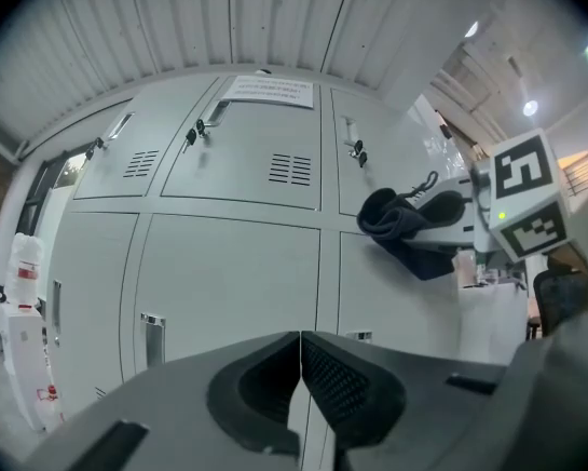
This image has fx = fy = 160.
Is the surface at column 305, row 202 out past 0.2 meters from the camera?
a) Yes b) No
a)
